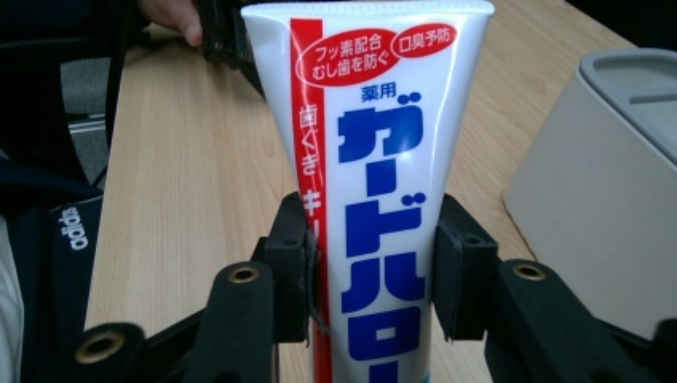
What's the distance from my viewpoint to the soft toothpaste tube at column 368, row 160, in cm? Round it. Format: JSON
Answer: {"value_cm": 7}
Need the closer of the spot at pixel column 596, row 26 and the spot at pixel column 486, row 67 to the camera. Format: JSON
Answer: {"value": "spot at pixel column 486, row 67"}
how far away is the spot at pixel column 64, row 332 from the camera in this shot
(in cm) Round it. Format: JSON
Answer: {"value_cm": 25}
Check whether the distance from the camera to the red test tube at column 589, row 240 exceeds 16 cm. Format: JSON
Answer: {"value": null}
